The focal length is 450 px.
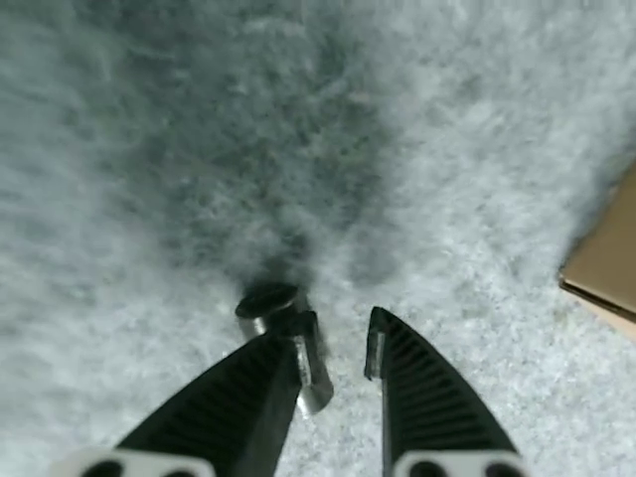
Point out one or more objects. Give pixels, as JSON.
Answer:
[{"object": "silvery metal sleeve", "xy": [269, 303]}]

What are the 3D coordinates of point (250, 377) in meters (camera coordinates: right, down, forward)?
(-0.017, 0.030, 0.099)

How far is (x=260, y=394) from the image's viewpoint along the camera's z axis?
0.095 meters

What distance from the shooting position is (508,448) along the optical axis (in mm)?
80

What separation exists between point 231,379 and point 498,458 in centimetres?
5.4

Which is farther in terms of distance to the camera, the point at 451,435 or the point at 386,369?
the point at 386,369

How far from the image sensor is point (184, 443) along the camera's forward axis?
0.268 feet

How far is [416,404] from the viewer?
0.303 ft

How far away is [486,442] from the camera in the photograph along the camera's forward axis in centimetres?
8.2

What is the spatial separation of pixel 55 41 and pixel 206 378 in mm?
83

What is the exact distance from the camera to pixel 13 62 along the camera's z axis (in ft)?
0.330

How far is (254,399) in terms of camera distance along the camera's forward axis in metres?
0.094

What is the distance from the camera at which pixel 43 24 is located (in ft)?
0.326

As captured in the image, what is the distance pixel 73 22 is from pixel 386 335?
0.104m

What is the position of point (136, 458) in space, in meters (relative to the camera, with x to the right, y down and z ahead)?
(-0.030, 0.035, 0.071)
